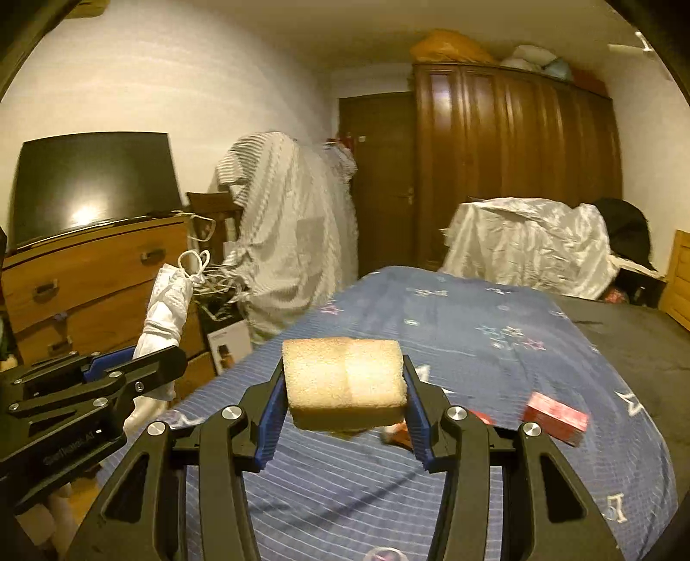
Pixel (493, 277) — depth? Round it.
From where the picture was taken, pixel (493, 277) is about 4 feet away.
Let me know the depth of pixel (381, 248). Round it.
The distance from the camera to pixel (381, 248) comes out to 9 feet.
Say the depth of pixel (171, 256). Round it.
From the lens, pixel (171, 256) is about 3 feet away.
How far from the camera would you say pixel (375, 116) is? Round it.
Along the camera's viewing axis, pixel (375, 116) is 7 feet out.
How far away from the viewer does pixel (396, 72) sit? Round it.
The distance from the camera to pixel (396, 72) comes out to 6 feet.
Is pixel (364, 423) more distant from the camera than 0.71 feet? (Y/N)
N
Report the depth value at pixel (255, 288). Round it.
Relative to the camera, pixel (255, 288) sits at a depth of 4 feet.
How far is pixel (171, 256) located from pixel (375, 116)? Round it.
Taking depth into account, pixel (171, 256) and pixel (375, 116) are 8 feet apart.
